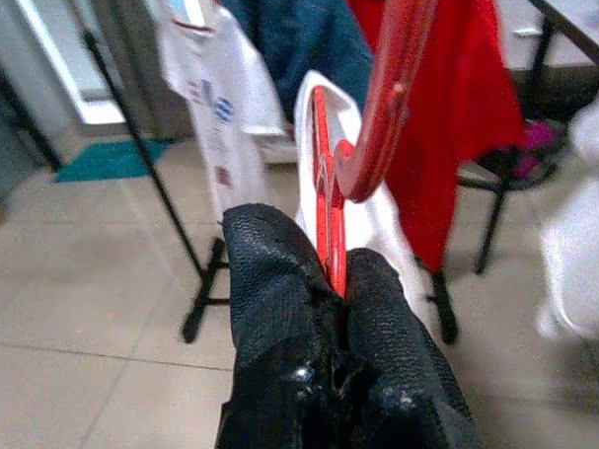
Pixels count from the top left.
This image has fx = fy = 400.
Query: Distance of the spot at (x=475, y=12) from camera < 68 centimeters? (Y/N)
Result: Y
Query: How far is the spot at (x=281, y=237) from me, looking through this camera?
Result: roughly 8.3 centimeters
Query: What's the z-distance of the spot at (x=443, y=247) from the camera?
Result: roughly 79.2 centimeters
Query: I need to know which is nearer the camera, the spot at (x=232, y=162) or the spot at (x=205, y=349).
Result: the spot at (x=232, y=162)
